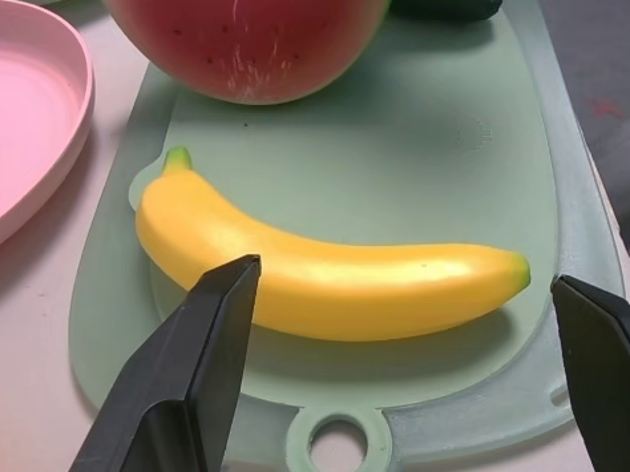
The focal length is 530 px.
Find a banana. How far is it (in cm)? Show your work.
Pixel: (338, 281)
Edges: (138, 211), (478, 318)
Size in pixels = sqrt((478 - 138)**2 + (318 - 211)**2) = 356 px
Real size ~ 13.3 cm
Distance from the camera = focal length * real size / size in pixels = 530 * 13.3 / 356 = 19.8 cm
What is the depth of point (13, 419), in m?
0.189
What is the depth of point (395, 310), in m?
0.180
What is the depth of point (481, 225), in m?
0.226
